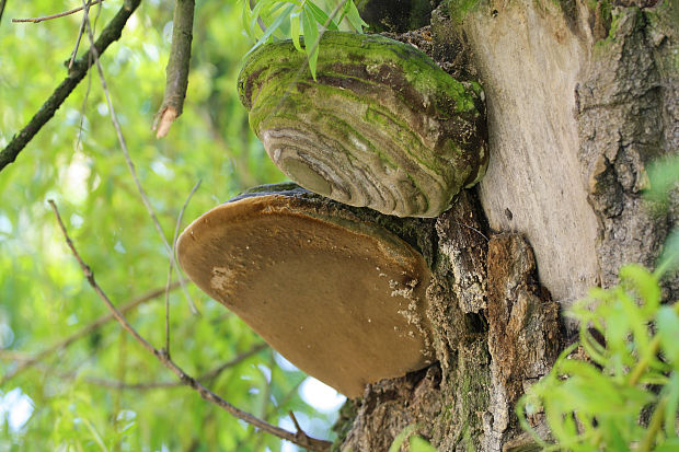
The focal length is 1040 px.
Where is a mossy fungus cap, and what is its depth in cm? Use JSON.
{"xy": [315, 285], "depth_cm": 84.8}
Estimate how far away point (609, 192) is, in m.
0.669
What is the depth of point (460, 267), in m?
0.778
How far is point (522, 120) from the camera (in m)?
0.721
